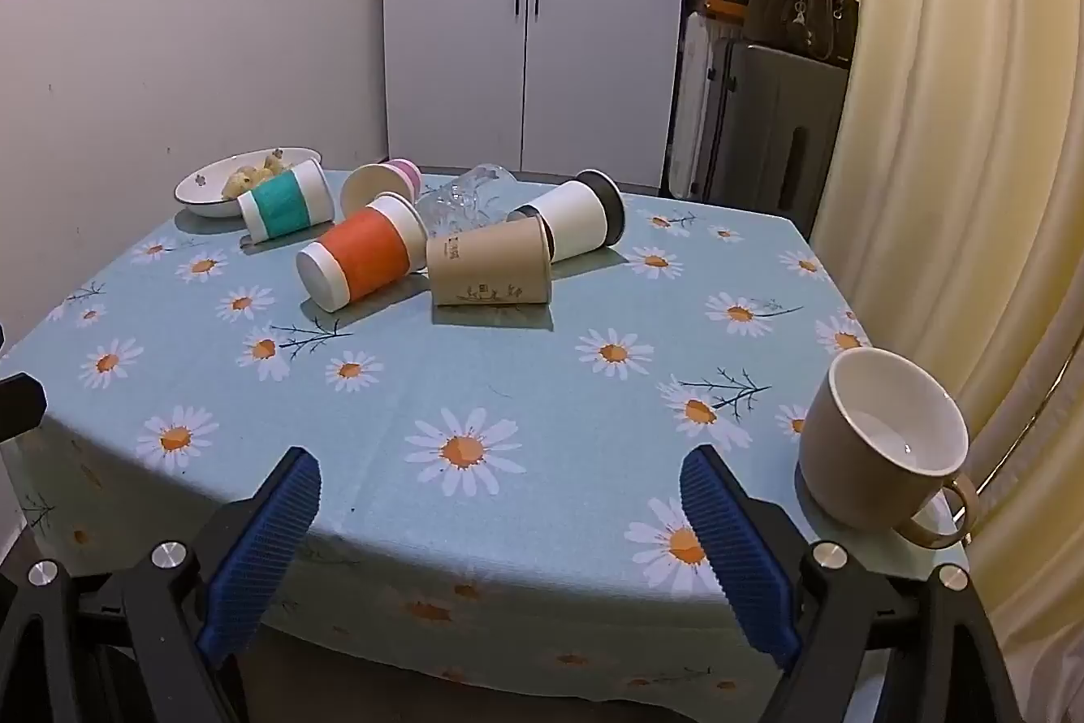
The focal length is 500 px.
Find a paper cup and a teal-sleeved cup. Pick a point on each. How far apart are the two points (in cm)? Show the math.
Paper cup: pixel (500, 264), depth ≈ 35.7 cm
Teal-sleeved cup: pixel (292, 201), depth ≈ 46.5 cm
Difference in the image plane ≈ 22.4 cm
Depth difference = 46.5 − 35.7 = 10.8 cm
Total distance = √(difference in the image plane² + depth difference²) = √(22.4² + 10.8²) = 24.9 cm
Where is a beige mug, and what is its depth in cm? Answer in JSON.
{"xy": [883, 465], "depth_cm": 17.7}
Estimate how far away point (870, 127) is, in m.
0.88
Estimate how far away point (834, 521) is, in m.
0.22
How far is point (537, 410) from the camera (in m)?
0.30
